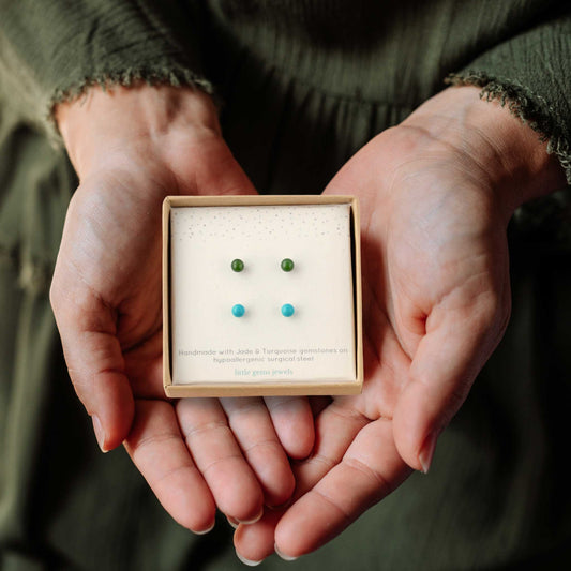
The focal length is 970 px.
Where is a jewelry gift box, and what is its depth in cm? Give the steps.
Pixel: (261, 296)
Edges: (165, 199), (360, 390)
Apparent size = sqrt((360 - 165)^2 + (390 - 199)^2) = 273 px
Real size ≈ 10.3 cm
Distance from the camera = focal length * real size / apparent size = 970 * 10.3 / 273 = 36.6 cm
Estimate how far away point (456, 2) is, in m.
0.397
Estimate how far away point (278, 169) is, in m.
0.444
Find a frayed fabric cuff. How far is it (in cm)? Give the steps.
Pixel: (124, 81)
Edges: (49, 103), (206, 79)
Apparent size = sqrt((206 - 49)^2 + (103 - 79)^2) = 159 px
Real size ≈ 6.6 cm
Distance from the camera = focal length * real size / apparent size = 970 * 6.6 / 159 = 40.3 cm
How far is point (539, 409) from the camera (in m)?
0.429
